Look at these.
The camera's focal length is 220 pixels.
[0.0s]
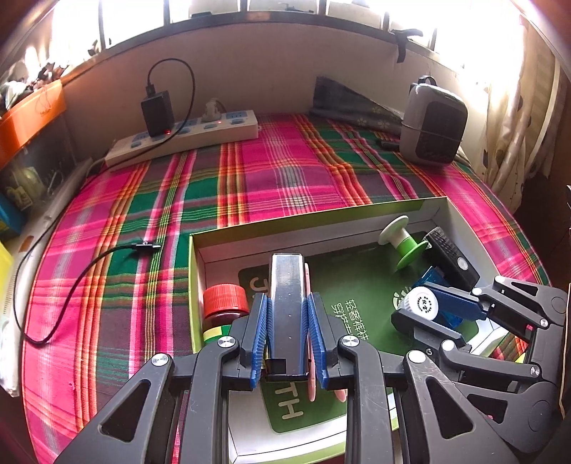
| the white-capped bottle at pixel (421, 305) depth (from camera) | 125 millimetres |
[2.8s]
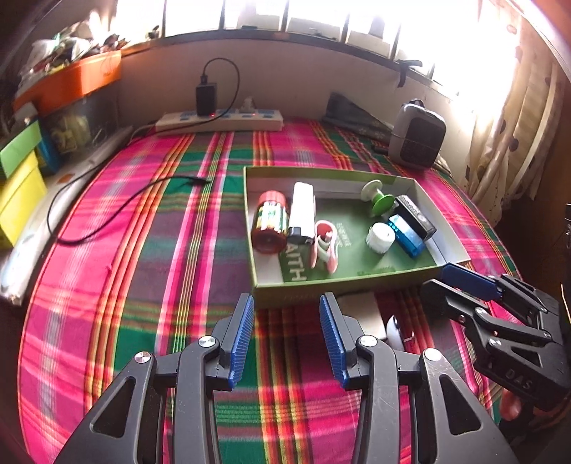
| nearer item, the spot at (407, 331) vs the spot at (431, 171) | the spot at (407, 331) |
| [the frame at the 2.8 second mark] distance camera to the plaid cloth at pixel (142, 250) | 181 millimetres |
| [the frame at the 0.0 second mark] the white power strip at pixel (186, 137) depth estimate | 271 millimetres |
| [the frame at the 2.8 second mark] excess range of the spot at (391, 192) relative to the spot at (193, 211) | 62 millimetres |
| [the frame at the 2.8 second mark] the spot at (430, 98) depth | 425 millimetres |
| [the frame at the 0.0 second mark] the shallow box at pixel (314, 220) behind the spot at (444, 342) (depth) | 73 millimetres |
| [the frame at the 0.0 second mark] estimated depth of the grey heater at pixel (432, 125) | 231 millimetres |
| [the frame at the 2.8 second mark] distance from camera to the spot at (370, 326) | 144 millimetres |
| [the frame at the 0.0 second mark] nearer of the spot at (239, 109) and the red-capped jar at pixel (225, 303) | the red-capped jar at pixel (225, 303) |
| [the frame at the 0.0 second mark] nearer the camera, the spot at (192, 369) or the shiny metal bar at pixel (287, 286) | the spot at (192, 369) |
